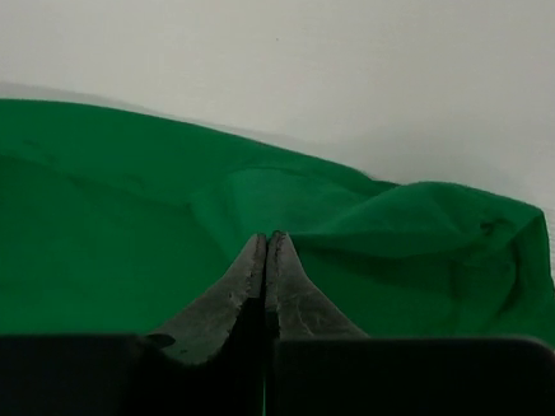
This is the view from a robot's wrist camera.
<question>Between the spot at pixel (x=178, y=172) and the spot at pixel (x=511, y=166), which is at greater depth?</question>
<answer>The spot at pixel (x=178, y=172).</answer>
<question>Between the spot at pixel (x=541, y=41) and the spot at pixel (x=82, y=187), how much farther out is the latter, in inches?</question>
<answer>About 4.4 inches.</answer>
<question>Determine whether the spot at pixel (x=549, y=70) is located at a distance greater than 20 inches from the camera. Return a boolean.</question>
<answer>False</answer>
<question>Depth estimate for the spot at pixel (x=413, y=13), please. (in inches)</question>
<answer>About 12.7 inches.</answer>
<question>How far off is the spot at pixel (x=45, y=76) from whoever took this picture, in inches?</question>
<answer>About 17.3 inches.</answer>
